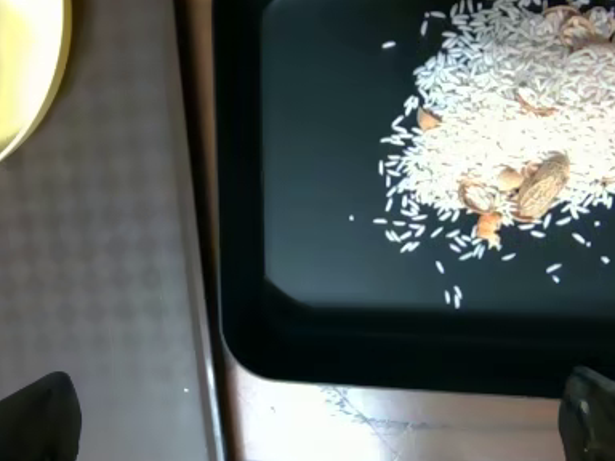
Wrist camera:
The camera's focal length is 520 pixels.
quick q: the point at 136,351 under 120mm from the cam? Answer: Nope
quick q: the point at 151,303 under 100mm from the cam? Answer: Nope
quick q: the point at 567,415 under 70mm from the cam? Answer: Nope
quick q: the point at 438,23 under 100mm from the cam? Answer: Nope
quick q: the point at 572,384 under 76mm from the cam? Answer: Nope
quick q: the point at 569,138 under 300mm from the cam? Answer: Yep
